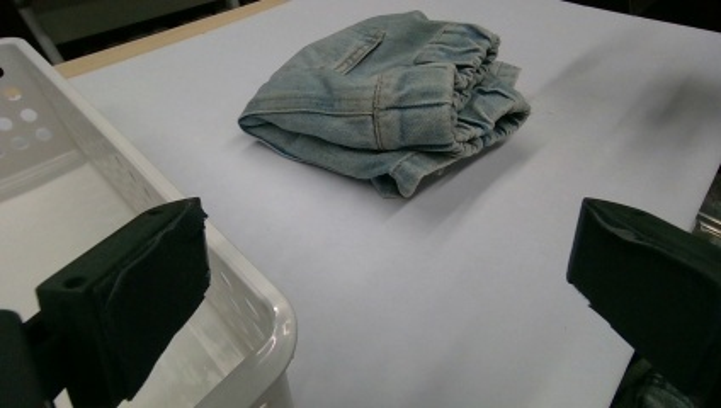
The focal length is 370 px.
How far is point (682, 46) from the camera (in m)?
0.40
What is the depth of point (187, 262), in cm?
8.2
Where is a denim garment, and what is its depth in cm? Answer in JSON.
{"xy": [383, 94], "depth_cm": 21.9}
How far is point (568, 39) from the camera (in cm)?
42.0
